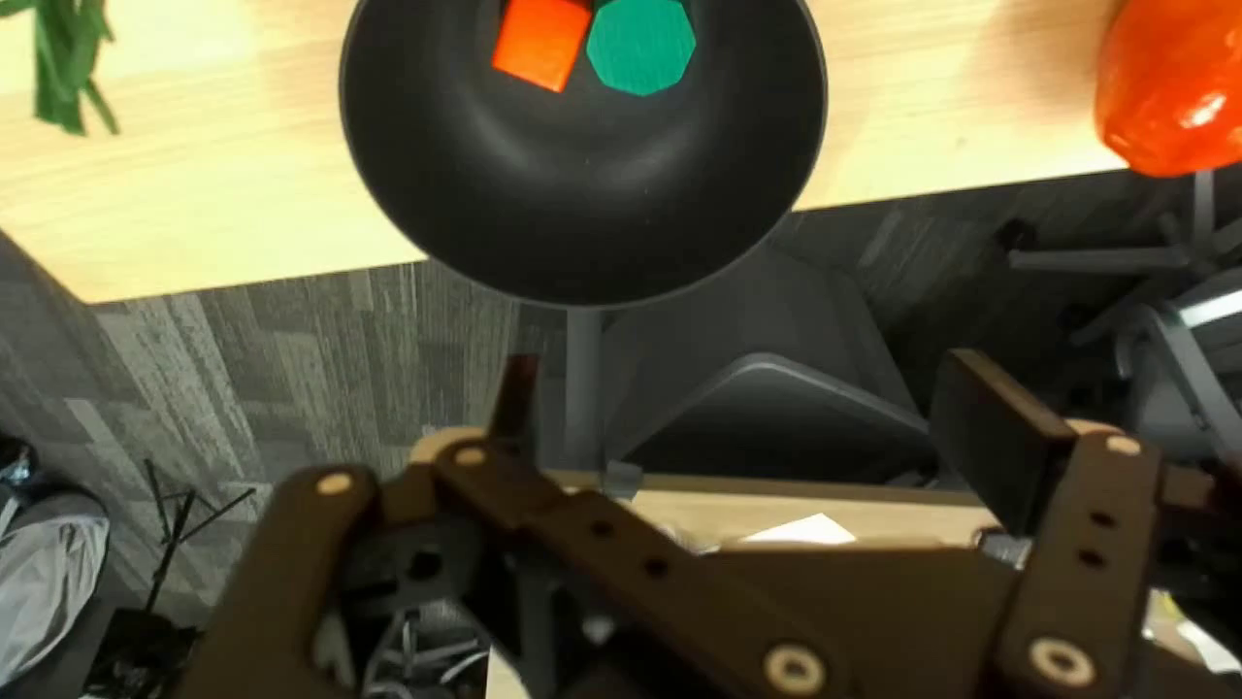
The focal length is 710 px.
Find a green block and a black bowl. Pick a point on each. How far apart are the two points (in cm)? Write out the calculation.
Green block: pixel (640, 47), depth ≈ 25.9 cm
Black bowl: pixel (583, 234), depth ≈ 32.2 cm
Gap in the image plane ≈ 6.3 cm
Depth gap = 32.2 − 25.9 = 6.3 cm
Distance = √(gap in the image plane² + depth gap²) = √(6.3² + 6.3²) = 8.9 cm
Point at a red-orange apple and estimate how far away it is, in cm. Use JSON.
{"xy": [1179, 93], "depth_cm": 25.5}
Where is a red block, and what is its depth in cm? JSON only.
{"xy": [543, 40], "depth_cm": 26.9}
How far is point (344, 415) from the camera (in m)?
2.082
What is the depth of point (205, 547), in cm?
273.5
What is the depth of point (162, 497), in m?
2.425
